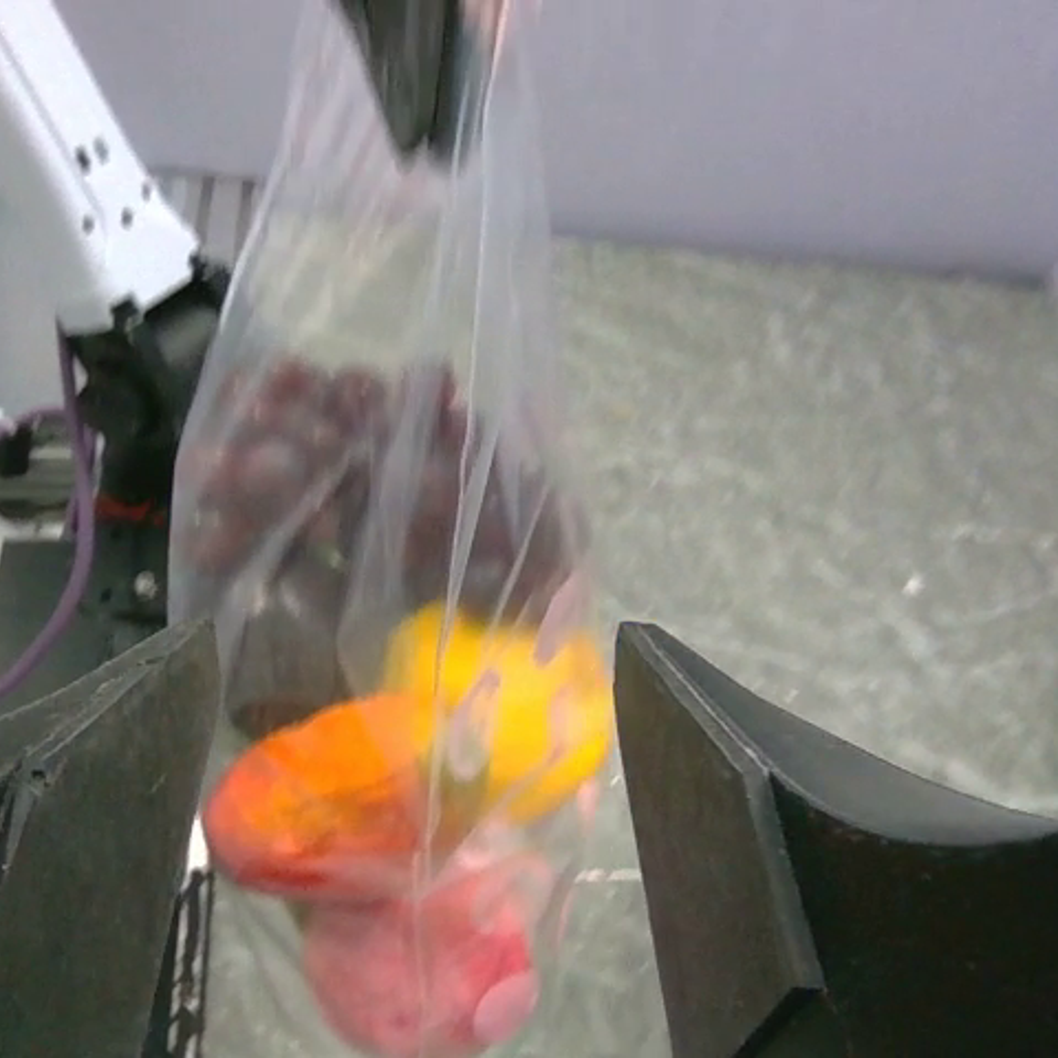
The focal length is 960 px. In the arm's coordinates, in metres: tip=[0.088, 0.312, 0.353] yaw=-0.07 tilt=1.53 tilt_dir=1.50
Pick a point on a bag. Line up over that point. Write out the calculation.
Bag: pixel (400, 860)
Going straight down, the gripper lands at: (351, 891)
Gap right in the picture ≈ 0.012 m
Gap up in the picture ≈ 0.006 m
Picture right, in the arm's axes = (cos(yaw), sin(yaw)) = (cos(-0.07), sin(-0.07)) = (0.998, -0.070)
Picture up, in the arm's axes = (-sin(yaw), cos(yaw)) = (0.070, 0.998)
Move = gap right × picture right + gap up × picture up = 0.012 × (0.998, -0.070) + 0.006 × (0.070, 0.998) = (0.012, 0.005) m
New position = tip + move = (0.088, 0.312) + (0.012, 0.005) = (0.100, 0.317) m
Length of the move = √(0.012² + 0.005²) = 0.013 m
Lined up already (within 0.02 m)? 0.013 < 0.02, so yes
